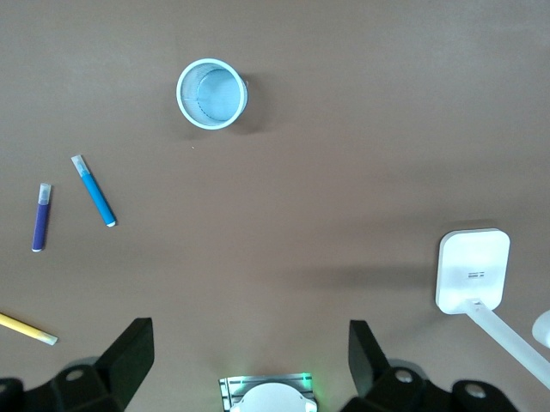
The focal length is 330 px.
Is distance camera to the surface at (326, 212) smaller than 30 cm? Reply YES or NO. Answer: NO.
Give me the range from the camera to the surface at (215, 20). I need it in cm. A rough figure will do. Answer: Roughly 50 cm.
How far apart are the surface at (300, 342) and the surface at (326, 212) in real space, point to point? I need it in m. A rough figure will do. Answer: Roughly 0.28 m.
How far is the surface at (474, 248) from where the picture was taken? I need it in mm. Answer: Roughly 584 mm.
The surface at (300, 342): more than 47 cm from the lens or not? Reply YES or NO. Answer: YES.
